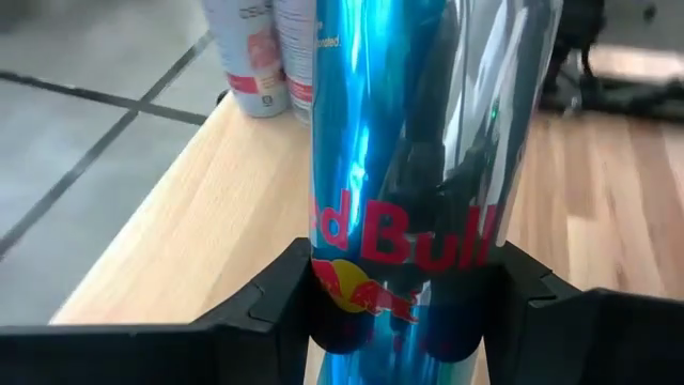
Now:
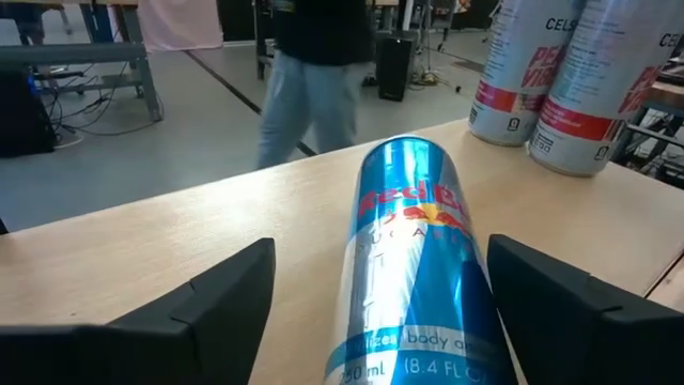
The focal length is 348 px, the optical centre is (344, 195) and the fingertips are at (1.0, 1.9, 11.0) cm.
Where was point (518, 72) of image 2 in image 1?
[244, 59]
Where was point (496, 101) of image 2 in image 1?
[244, 85]
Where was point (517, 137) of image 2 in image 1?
[277, 108]
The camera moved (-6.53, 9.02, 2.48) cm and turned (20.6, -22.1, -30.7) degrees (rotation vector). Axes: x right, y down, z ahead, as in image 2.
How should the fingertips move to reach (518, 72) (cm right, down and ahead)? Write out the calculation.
Same point in image 1: (244, 59)
Lens distortion: small
With the camera's turn undone = (244, 59) rotated by (-20.6, 22.1, 30.7) degrees = (423, 192)
Disparity in y = 192 − 72 = 120 px
Pixels from centre = 192 − 195 = -3 px
Depth = (focal length × move down − pixels from centre × move ahead) / disparity = (348 × 9.02 − (-3) × 2.48) / 120 = (3138.96 − (-7.44)) / 120 = 3146.4 / 120 = 26.2 cm
Right of the camera ≈ 13.3 cm
Down from the camera ≈ -9.4 cm
From the fingertips = (right, down, depth) − fingertips = (13.3, -9.4, 26.2) − (1.0, 1.9, 11.0) = (12.3, -11.3, 15.2) cm
Is that point where the fingertips would close? no
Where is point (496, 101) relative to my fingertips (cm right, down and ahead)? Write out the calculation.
Same point in image 1: (244, 85)
Lens distortion: small
With the camera's turn undone = (244, 85) rotated by (-20.6, 22.1, 30.7) degrees = (411, 212)
Disparity in y = 212 − 101 = 111 px
Pixels from centre = 212 − 195 = 17 px
Depth = (focal length × move down − pixels from centre × move ahead) / disparity = (348 × 9.02 − 17 × 2.48) / 111 = (3138.96 − 42.16) / 111 = 3096.8 / 111 = 27.9 cm
Right of the camera = (x − centre x) × depth / focal length = (496 − 344) × 27.9 / 348 = 12.2 cm
Down from the camera = (y − centre y) × depth / focal length = (101 − 195) × 27.9 / 348 = -7.5 cm
From the fingertips = (right, down, depth) − fingertips = (12.2, -7.5, 27.9) − (1.0, 1.9, 11.0) = (11.2, -9.4, 16.9) cm
Is that point where the fingertips would close? no
